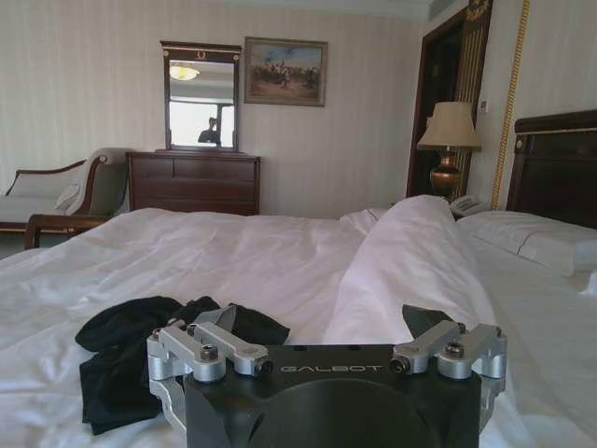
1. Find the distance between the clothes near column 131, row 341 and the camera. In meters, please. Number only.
0.58
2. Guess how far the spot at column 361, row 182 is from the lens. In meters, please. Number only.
3.88
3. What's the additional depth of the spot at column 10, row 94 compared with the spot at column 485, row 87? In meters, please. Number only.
0.88
